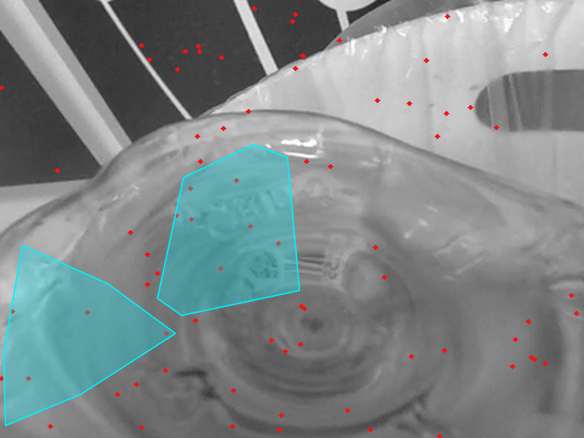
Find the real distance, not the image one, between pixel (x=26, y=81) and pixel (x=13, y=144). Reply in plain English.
The distance is about 8.0 cm.
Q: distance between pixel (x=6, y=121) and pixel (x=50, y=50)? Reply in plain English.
Best guess: 9.9 cm.
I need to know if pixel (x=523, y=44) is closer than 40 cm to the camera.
yes
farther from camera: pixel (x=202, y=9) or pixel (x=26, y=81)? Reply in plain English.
My answer is pixel (x=26, y=81).
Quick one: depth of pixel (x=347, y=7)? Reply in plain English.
The depth is 32.9 cm.
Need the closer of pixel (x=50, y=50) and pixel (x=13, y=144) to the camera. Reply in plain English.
Pixel (x=50, y=50), I think.
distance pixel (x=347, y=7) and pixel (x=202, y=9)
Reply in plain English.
It comes to 8.9 cm.
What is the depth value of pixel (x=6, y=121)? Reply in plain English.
Estimated at 45.1 cm.
